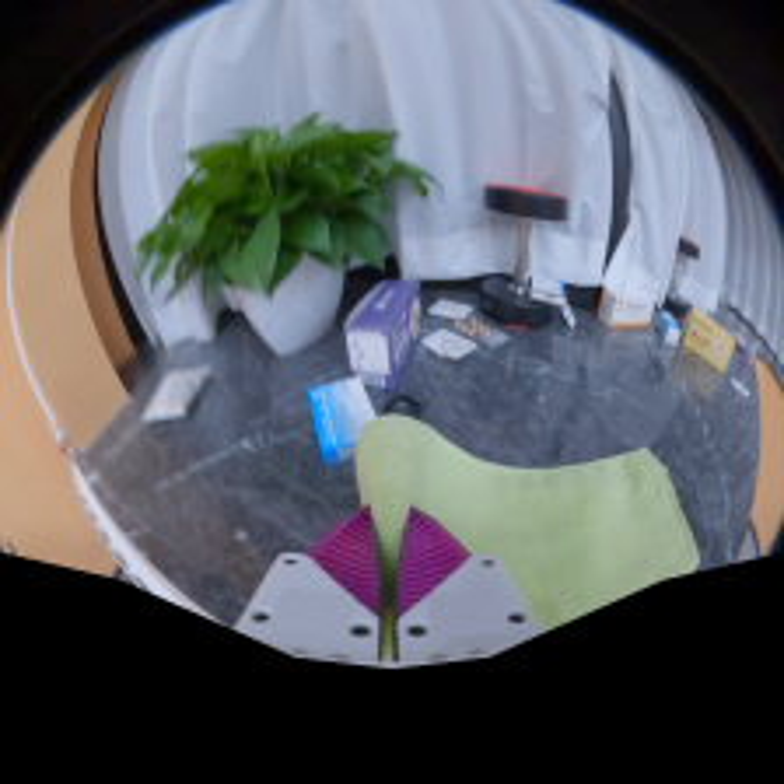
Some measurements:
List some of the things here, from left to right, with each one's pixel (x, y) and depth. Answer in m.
- white packet: [176, 393], 0.426 m
- potted green plant: [267, 215], 0.285 m
- blue and white box: [341, 407], 0.372 m
- purple box: [379, 334], 0.377 m
- white packet: [449, 344], 0.502 m
- white packet: [456, 309], 0.600 m
- black round lamp: [505, 299], 0.535 m

